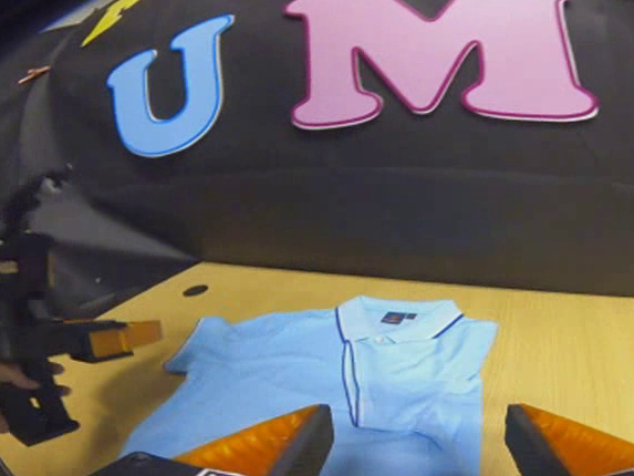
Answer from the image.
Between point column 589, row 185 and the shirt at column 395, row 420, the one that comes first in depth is the shirt at column 395, row 420.
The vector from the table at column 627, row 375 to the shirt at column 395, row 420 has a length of 28 cm.
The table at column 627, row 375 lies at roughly 22 cm from the camera.
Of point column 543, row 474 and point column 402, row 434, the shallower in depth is point column 543, row 474.
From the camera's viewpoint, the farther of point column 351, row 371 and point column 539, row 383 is point column 351, row 371.
